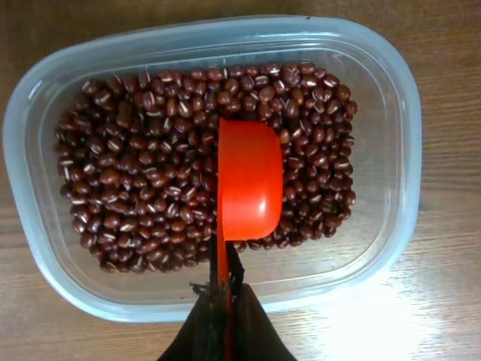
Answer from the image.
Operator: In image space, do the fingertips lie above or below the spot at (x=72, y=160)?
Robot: below
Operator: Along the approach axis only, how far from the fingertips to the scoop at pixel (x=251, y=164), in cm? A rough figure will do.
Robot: around 5 cm
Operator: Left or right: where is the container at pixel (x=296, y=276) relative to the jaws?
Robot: right
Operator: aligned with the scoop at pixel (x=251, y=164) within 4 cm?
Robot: yes
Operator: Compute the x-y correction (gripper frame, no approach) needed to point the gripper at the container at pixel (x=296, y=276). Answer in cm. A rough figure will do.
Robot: 4 cm right and 8 cm down
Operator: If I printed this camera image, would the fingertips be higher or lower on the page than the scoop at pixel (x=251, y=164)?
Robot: lower
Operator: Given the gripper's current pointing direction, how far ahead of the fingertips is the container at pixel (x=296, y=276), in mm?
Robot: around 102 mm
